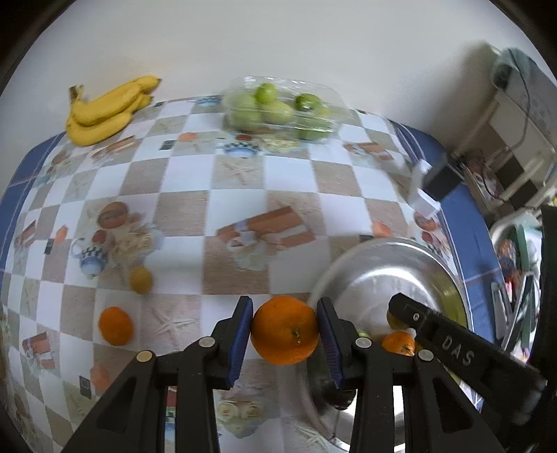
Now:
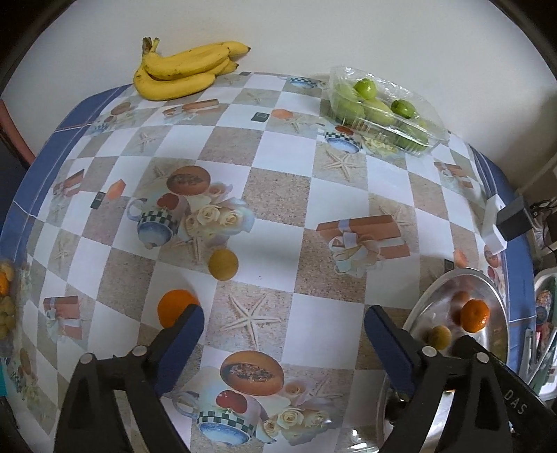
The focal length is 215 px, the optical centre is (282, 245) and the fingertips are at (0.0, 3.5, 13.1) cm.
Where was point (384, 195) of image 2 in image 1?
[282, 189]
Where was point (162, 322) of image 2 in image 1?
[106, 338]
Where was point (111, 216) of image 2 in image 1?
[61, 258]
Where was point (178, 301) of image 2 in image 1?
[112, 317]
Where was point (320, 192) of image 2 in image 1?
[218, 201]
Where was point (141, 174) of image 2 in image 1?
[78, 217]
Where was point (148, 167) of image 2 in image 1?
[83, 210]
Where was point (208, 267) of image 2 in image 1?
[132, 285]
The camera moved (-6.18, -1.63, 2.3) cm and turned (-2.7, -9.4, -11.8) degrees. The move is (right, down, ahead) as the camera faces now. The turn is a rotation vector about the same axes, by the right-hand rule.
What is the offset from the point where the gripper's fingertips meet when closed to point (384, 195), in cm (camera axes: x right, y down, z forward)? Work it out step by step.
In image 1: (282, 189)
Lens distortion: too large to triangulate
Depth by eye ≈ 22.6 cm
Right of the camera ≈ 11.9 cm
Down from the camera ≈ -5.8 cm
From the fingertips = (right, down, depth) - fingertips = (11.9, -5.8, 22.6) - (0.0, 3.5, 13.1) = (11.9, -9.3, 9.5) cm
Would closing now pinch that exact spot? no
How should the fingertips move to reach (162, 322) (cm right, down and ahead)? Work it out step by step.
In image 1: (106, 338)
Lens distortion: too large to triangulate
Depth by eye ≈ 13.9 cm
Right of the camera ≈ -9.2 cm
Down from the camera ≈ 6.0 cm
From the fingertips = (right, down, depth) - fingertips = (-9.2, 6.0, 13.9) - (0.0, 3.5, 13.1) = (-9.2, 2.5, 0.8) cm
Would closing now pinch that exact spot? no
